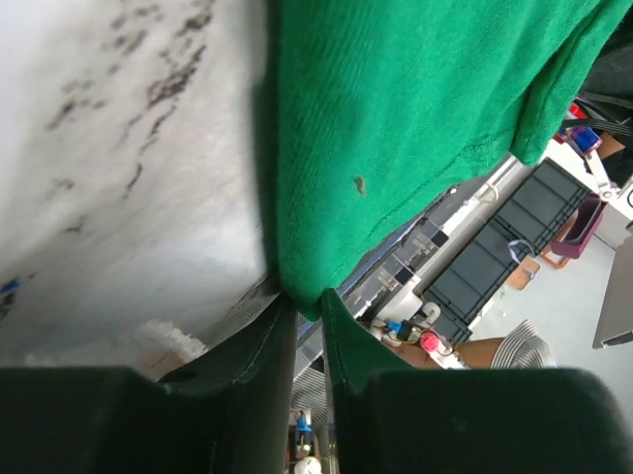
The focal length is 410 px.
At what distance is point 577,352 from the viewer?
2229mm

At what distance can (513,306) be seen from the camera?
7.601 feet

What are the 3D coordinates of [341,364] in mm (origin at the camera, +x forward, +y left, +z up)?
(76, -5, -24)

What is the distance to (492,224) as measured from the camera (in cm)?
240.0

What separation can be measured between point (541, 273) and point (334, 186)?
2668mm

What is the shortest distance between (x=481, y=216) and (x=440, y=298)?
591mm

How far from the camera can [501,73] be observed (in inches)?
4.56

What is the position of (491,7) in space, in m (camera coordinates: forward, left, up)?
(0.078, -0.034, 0.044)

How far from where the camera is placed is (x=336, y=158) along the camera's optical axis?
0.067 meters

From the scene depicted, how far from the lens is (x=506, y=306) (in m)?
2.319

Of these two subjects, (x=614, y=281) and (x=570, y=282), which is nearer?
(x=614, y=281)

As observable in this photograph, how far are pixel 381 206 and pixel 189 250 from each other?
77 mm

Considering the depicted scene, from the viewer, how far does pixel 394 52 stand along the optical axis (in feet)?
0.192

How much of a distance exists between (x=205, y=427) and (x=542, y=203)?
277.8cm

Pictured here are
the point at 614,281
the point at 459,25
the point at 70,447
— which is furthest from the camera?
the point at 614,281

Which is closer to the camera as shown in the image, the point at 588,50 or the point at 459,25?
the point at 459,25

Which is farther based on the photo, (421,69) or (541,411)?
(421,69)

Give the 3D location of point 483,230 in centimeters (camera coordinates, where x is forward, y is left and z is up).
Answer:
(238.9, -99.2, 3.7)

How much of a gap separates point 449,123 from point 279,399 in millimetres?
92

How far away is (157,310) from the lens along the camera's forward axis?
0.074 m

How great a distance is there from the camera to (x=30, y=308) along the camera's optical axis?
0.047 m

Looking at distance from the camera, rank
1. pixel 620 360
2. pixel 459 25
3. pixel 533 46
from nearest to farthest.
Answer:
1. pixel 459 25
2. pixel 533 46
3. pixel 620 360

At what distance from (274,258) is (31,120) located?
79 mm
